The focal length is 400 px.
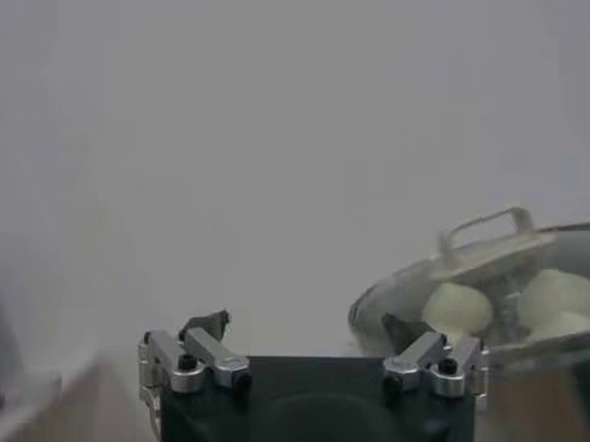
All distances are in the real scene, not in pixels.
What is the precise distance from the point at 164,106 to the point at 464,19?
21.74 inches

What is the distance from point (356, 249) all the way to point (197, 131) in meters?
0.359

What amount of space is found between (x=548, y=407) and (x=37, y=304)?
81.0cm

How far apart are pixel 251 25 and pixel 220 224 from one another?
0.363 metres

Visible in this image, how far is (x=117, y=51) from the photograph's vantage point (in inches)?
28.56

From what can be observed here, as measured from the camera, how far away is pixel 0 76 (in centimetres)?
73.5

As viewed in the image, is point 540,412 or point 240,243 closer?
point 540,412

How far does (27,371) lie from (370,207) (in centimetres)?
70.8

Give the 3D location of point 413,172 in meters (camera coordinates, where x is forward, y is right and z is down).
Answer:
(0.702, 0.211, -0.086)

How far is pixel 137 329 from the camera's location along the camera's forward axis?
72.8 cm

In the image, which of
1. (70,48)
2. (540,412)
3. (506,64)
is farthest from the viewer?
(70,48)

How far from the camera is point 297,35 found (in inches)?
27.89

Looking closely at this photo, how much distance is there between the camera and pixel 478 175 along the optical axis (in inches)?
27.06

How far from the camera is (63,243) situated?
0.733m

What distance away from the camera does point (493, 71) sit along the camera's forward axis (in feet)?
2.219

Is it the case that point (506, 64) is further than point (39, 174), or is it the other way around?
point (39, 174)

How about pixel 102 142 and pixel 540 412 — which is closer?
pixel 540 412

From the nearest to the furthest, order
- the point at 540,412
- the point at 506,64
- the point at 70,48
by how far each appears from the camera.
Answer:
1. the point at 540,412
2. the point at 506,64
3. the point at 70,48

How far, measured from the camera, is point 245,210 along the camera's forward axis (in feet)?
2.365

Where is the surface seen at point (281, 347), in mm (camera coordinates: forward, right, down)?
(719, -24, 231)

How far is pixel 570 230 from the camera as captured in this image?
41.5 centimetres

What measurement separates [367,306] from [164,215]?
1.491 ft

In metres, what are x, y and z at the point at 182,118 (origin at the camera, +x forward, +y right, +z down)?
(0.723, -0.208, -0.188)
